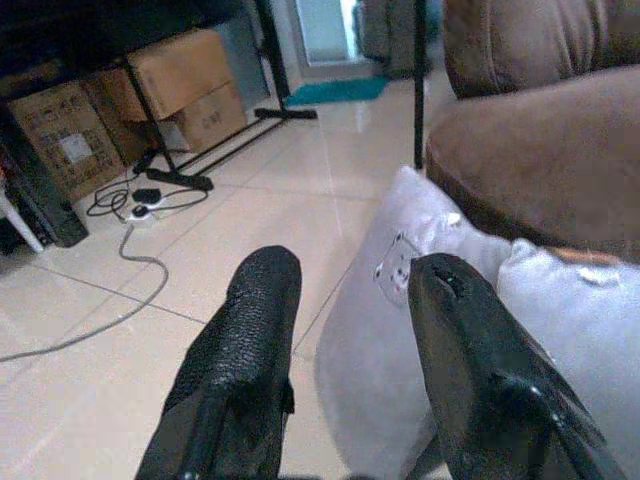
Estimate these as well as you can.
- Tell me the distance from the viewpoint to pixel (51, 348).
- 913 millimetres
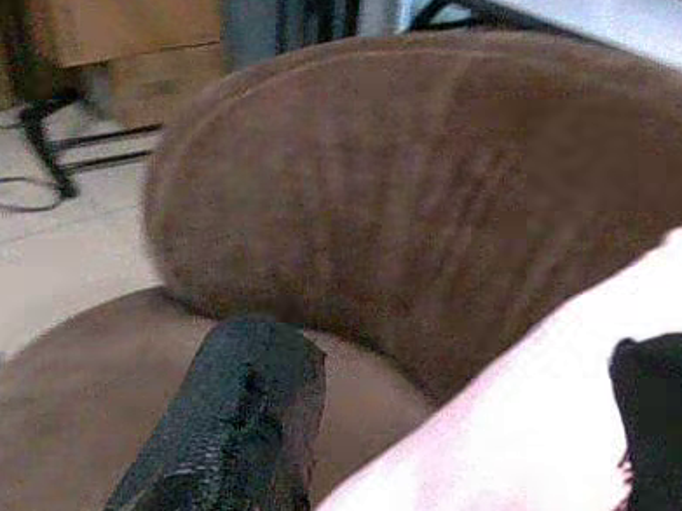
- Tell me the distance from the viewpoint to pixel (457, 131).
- 701 millimetres
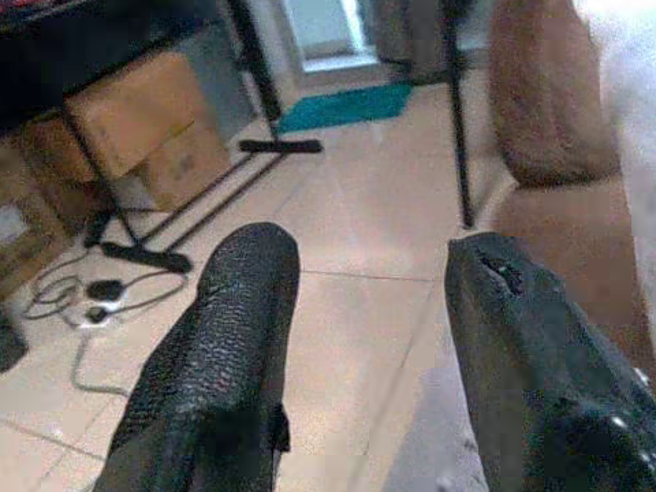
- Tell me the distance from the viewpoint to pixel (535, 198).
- 662 millimetres
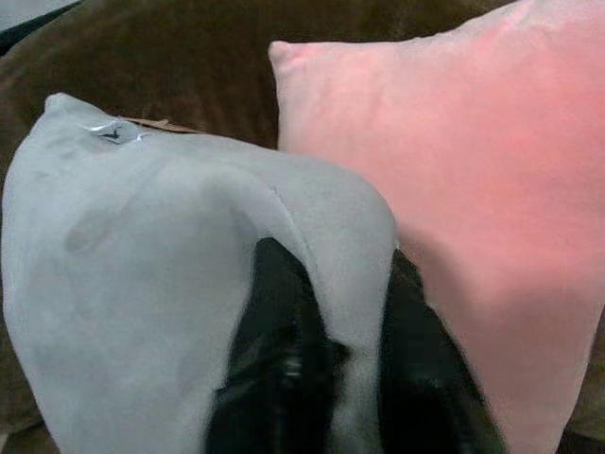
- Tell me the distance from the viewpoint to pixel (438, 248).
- 218 millimetres
